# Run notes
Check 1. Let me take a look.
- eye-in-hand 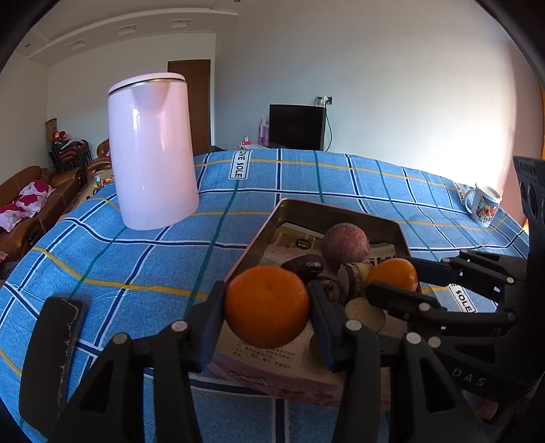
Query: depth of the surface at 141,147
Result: 212 millimetres.
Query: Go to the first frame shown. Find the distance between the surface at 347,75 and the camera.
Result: 1189 millimetres.
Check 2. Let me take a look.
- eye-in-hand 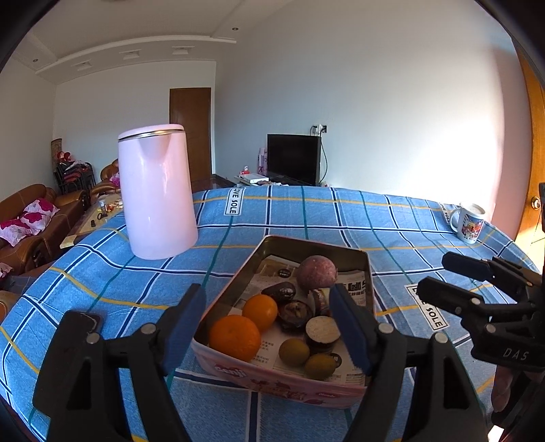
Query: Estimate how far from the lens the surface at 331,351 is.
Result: 170 millimetres.
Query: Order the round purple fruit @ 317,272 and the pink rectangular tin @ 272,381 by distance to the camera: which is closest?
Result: The pink rectangular tin.
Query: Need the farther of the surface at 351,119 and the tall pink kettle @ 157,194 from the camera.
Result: The surface at 351,119.
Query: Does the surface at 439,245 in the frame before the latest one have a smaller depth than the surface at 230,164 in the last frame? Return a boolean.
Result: True
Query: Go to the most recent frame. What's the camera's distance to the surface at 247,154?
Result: 2937 millimetres.
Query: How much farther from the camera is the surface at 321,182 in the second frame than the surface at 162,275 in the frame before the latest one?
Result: 1580 millimetres.
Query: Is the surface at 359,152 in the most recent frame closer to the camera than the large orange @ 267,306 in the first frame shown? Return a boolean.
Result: False
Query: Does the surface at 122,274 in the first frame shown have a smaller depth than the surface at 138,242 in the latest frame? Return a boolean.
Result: True
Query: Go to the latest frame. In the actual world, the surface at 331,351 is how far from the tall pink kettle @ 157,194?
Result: 308 millimetres.
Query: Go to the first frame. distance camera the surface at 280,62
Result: 1727 millimetres.
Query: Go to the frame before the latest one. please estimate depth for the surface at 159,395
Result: 41 millimetres.
